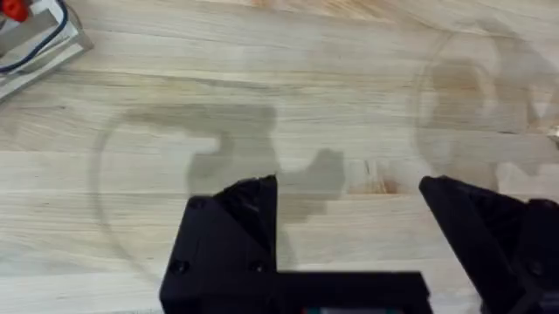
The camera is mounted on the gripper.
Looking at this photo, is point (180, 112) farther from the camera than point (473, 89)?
no
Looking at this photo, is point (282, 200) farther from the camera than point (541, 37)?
no
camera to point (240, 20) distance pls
388 millimetres
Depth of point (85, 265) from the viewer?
363 millimetres
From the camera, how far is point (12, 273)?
349 millimetres
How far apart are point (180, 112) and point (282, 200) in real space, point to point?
164 millimetres
